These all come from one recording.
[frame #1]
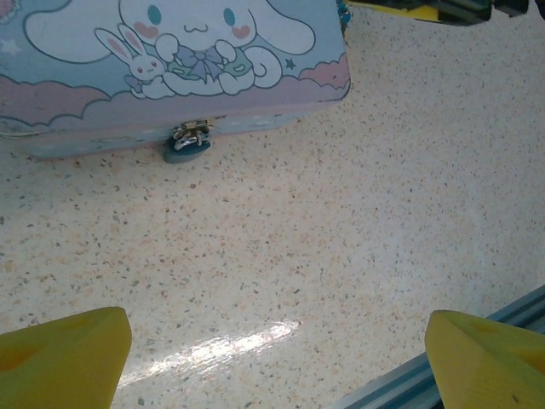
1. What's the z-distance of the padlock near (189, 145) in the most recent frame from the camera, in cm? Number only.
19.0
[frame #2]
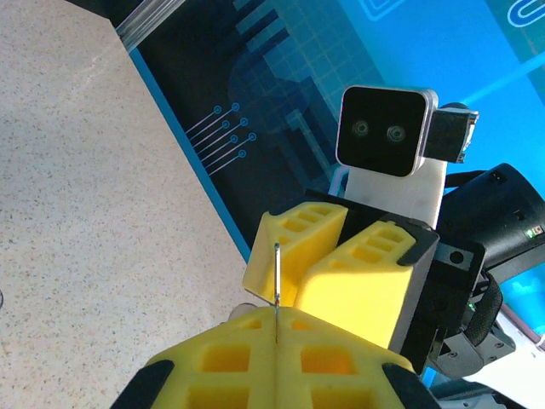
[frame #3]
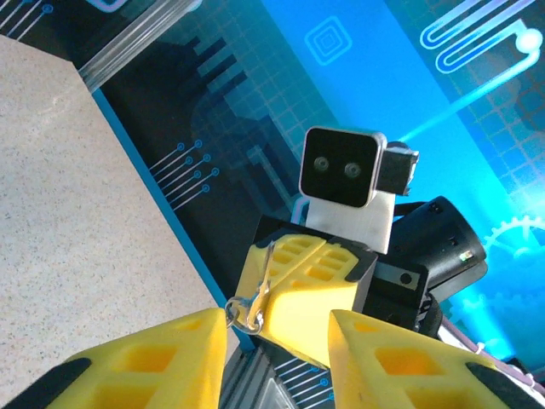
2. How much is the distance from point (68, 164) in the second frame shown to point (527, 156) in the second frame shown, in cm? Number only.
72.1
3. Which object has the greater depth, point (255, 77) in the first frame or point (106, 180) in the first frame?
point (106, 180) in the first frame
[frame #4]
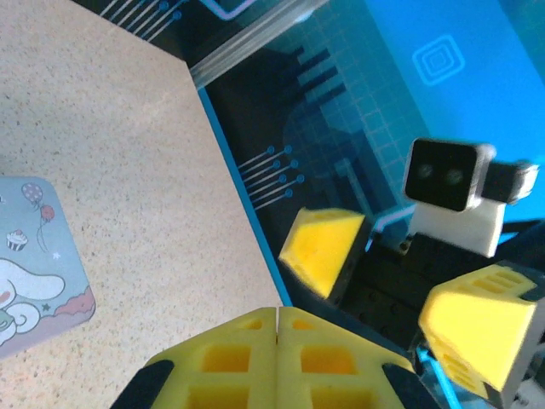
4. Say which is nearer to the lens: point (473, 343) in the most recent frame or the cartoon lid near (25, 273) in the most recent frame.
point (473, 343) in the most recent frame
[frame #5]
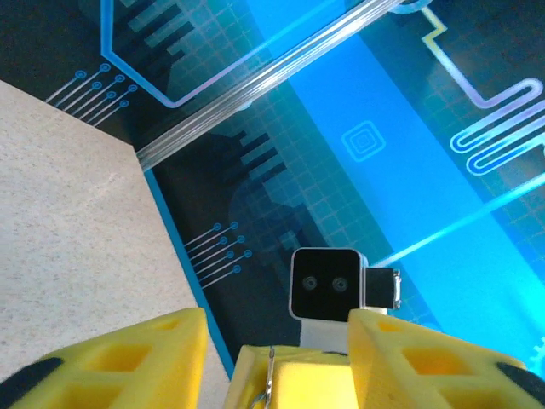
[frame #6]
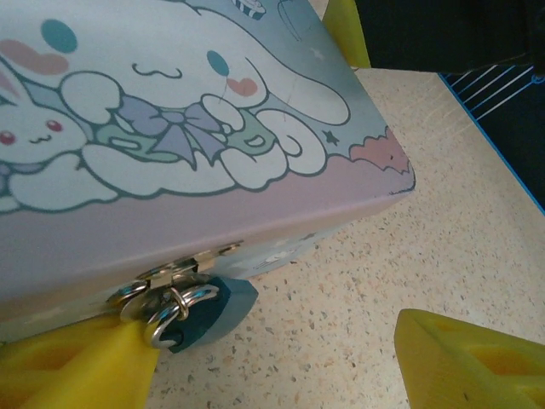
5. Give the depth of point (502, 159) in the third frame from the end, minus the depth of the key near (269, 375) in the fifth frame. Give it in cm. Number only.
49.9
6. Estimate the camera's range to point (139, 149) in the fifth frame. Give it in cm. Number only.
83.8
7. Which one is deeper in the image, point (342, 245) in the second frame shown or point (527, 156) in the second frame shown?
point (527, 156) in the second frame shown
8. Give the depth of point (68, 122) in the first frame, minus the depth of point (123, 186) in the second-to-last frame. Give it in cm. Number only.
-55.7
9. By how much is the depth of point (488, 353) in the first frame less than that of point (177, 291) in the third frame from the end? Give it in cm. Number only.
40.1
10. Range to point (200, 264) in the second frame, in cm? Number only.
56.8
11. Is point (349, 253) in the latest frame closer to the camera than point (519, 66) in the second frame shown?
yes
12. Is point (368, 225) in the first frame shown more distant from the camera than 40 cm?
no
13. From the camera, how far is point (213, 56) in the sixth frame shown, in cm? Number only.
8.1
